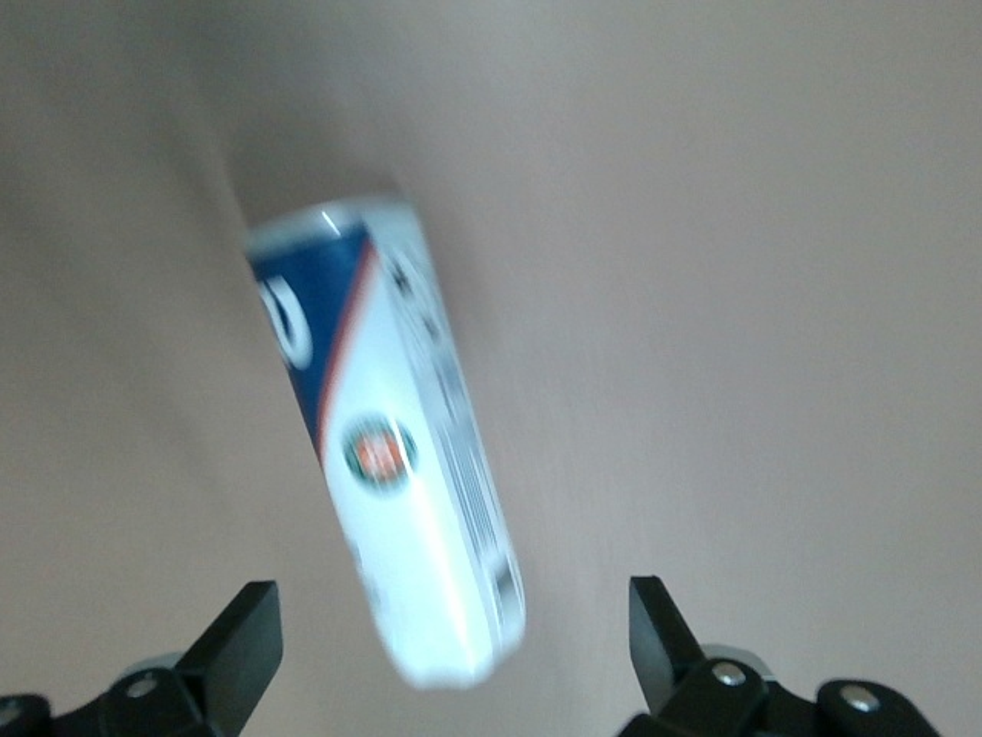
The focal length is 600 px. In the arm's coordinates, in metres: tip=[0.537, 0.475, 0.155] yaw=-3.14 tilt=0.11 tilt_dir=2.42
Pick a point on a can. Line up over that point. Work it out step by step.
Can: at (398, 476)
Where the gripper would land: (450, 502)
Offset right in the image ≈ -0.018 m
Offset up in the image ≈ 0.012 m
Image right, in the arm's axes = (cos(yaw), sin(yaw)) = (cos(-3.14), sin(-3.14)) = (-1.000, -0.002)
Image up, in the arm's axes = (-sin(yaw), cos(yaw)) = (0.002, -1.000)
Move = offset right * image right + offset up * image up = -0.018 * (-1.000, -0.002) + 0.012 * (0.002, -1.000) = (0.018, -0.012) m
Goal = tip + move = (0.537, 0.475) + (0.018, -0.012) = (0.555, 0.463) m
Length of the move = sqrt(0.018^2 + (-0.012)^2) = 0.022 m
Lined up to begin with (within 0.02 m)? 0.022 >= 0.02, so no
